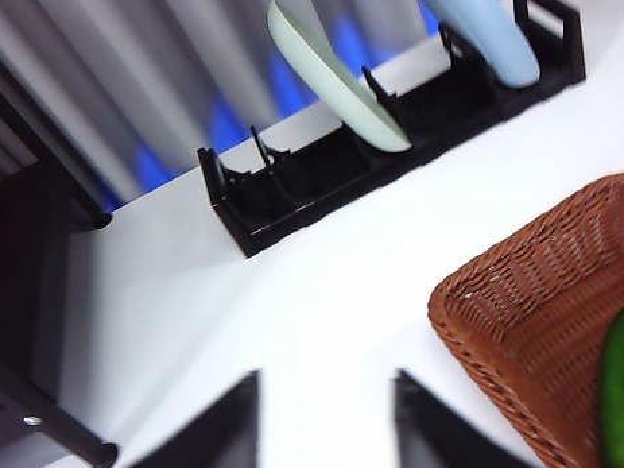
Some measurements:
**How far does the surface at (503, 132) lie from the point of view of this shot?**
The surface at (503, 132) appears at a camera distance of 66.0cm.

**How far does the basket at pixel (533, 285) lie from the point of view of this shot?**
The basket at pixel (533, 285) appears at a camera distance of 46.9cm.

**How far does the surface at (356, 37) lie from the point of view of this shot?**
The surface at (356, 37) appears at a camera distance of 82.7cm.

**How far does the surface at (18, 293) lie from the point of view of this shot?**
The surface at (18, 293) appears at a camera distance of 59.6cm.

**How far does the surface at (41, 54) lie from the point of view of this shot?**
The surface at (41, 54) appears at a camera distance of 71.9cm.

